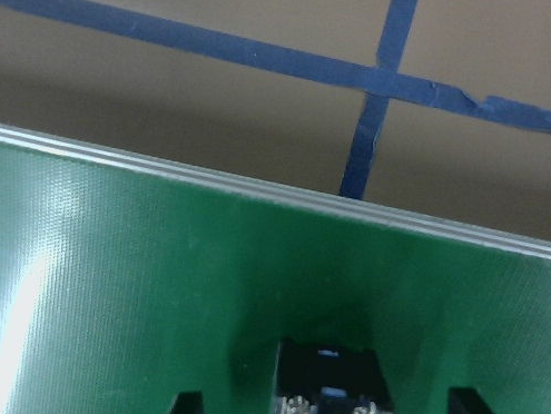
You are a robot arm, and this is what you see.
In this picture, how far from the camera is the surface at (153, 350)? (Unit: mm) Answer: roughly 159 millimetres
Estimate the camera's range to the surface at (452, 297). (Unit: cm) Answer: roughly 15.0 centimetres
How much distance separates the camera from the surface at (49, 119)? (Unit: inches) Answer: roughly 8.4 inches
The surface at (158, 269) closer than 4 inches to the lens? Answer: nope
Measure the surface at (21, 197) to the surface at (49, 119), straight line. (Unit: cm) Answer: roughly 7.3 centimetres
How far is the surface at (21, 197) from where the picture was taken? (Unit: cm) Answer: roughly 15.0 centimetres
